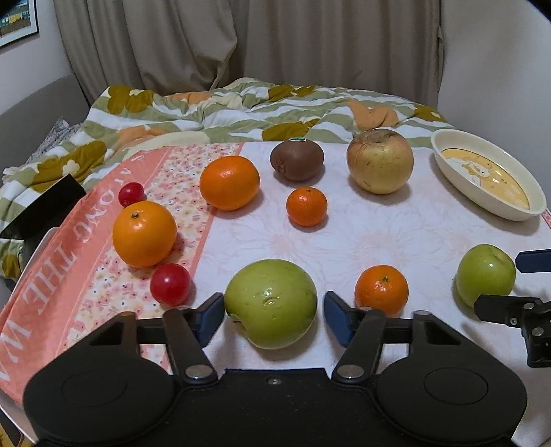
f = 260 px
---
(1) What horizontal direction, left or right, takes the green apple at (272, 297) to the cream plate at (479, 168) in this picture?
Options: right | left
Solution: right
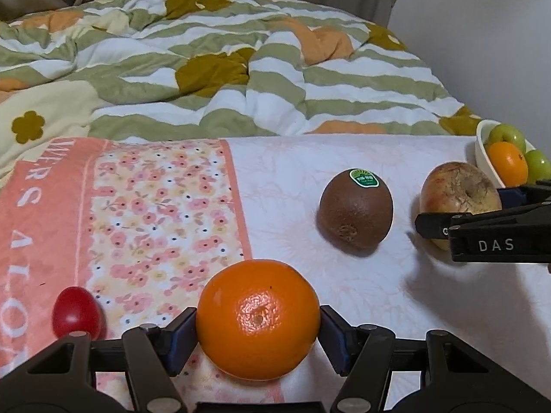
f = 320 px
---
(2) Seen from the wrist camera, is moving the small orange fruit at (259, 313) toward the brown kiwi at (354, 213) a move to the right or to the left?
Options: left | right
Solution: right
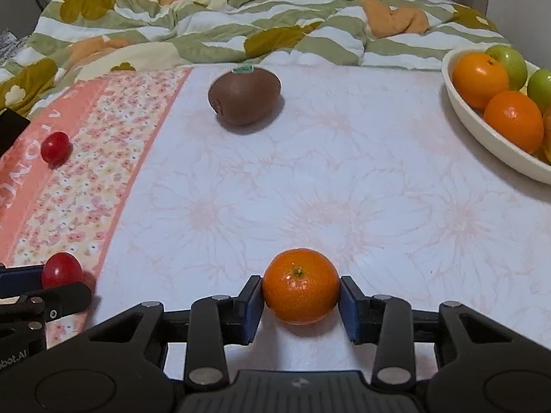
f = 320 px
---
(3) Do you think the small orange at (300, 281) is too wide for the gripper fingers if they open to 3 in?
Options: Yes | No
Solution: No
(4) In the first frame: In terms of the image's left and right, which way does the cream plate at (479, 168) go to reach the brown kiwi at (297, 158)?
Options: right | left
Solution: left
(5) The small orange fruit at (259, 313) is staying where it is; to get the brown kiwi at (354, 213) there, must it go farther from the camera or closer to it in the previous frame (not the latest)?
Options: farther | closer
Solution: closer
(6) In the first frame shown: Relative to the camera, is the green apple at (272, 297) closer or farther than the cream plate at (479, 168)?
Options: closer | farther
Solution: closer
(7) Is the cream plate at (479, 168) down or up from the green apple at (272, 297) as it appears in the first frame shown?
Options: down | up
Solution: up
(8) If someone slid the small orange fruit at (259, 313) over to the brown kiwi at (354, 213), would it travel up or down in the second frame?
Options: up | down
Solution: up
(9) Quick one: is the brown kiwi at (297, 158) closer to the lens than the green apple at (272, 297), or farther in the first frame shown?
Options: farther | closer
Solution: farther
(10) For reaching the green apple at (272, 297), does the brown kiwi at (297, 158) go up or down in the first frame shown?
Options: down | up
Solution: down
